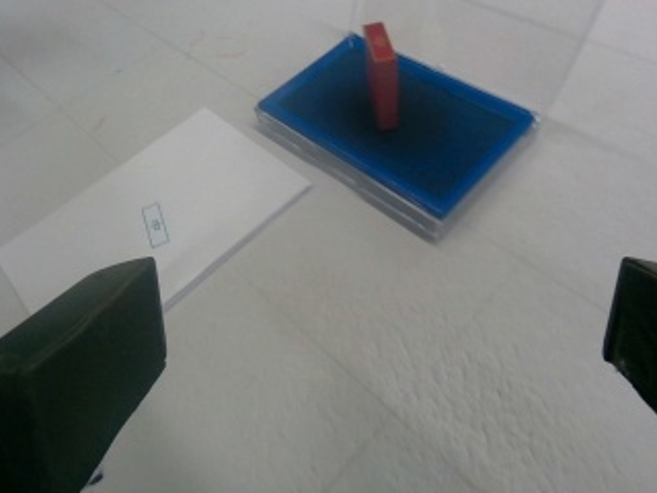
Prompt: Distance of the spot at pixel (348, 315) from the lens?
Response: Roughly 20.0 centimeters from the viewpoint.

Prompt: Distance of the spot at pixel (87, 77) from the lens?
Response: Roughly 33.1 centimeters from the viewpoint.

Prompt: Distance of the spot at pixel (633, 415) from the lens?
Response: Roughly 16.2 centimeters from the viewpoint.

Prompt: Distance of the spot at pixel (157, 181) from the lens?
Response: Roughly 26.4 centimeters from the viewpoint.

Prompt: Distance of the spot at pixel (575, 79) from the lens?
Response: Roughly 26.2 centimeters from the viewpoint.

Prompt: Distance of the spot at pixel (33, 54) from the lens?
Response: Roughly 35.7 centimeters from the viewpoint.

